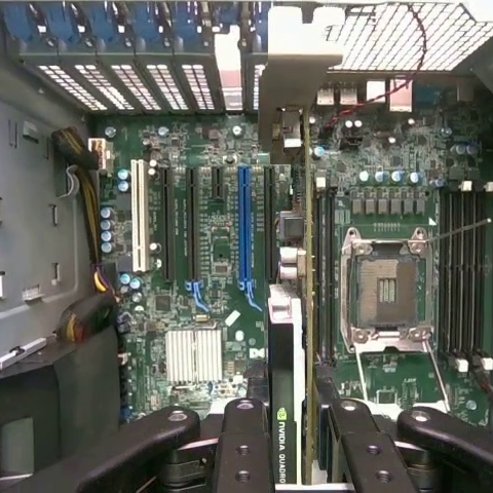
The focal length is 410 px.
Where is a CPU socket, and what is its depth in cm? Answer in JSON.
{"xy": [385, 274], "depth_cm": 32.9}
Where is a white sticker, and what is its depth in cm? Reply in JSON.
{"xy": [234, 313], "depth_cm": 32.7}
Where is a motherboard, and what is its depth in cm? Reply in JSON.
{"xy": [193, 199], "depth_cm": 31.8}
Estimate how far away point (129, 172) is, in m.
0.32
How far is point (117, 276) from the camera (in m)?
0.32
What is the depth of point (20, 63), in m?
0.22
